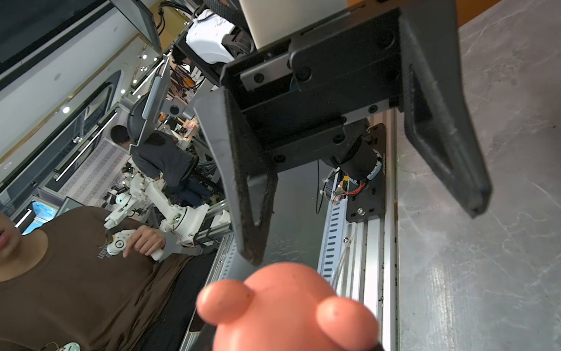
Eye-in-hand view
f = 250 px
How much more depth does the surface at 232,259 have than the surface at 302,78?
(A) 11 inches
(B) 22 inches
B

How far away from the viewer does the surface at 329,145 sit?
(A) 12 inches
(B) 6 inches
B

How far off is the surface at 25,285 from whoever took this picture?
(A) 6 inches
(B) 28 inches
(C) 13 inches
B

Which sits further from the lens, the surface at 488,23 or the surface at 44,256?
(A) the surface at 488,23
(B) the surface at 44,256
B

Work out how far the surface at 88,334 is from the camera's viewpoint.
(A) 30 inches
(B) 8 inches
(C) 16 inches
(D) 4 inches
A

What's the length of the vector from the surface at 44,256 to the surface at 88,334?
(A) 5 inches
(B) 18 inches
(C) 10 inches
C

